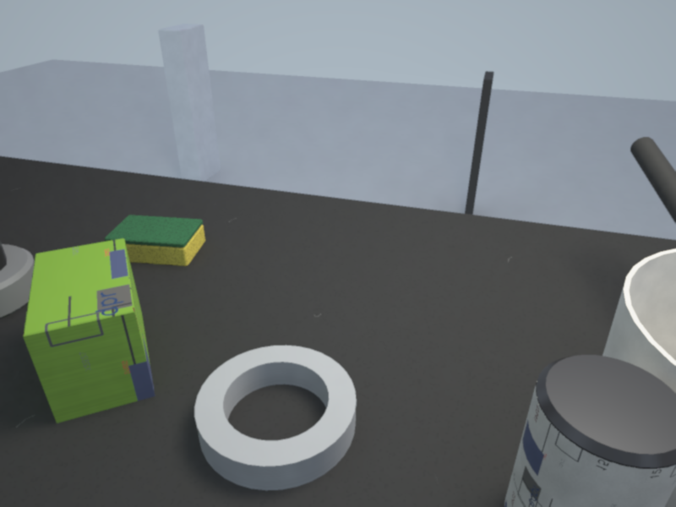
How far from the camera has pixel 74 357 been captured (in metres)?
0.366

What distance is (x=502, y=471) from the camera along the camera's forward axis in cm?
35.2

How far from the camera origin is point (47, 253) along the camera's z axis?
43.5 centimetres

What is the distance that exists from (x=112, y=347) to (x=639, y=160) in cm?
49.2

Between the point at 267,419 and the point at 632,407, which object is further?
the point at 267,419

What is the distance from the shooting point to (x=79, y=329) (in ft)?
1.172

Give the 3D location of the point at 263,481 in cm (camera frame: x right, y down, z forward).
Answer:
(-4.8, 14.6, 33.5)

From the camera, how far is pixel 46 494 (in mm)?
337

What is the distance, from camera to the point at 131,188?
75.9 centimetres

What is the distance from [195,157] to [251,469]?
7.926 ft

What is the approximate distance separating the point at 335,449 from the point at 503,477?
11.4 cm

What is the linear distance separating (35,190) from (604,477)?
78.4 centimetres

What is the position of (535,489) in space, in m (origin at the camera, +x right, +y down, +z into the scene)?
(0.105, 0.125, 0.277)

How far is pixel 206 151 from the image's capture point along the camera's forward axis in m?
2.648

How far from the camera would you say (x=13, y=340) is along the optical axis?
46.8 centimetres

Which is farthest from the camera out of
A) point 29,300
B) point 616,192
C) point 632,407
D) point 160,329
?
point 616,192

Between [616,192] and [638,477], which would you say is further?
[616,192]

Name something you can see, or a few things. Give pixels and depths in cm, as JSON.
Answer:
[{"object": "box", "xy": [87, 329], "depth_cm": 36.0}, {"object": "sponge", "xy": [160, 239], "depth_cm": 56.8}]
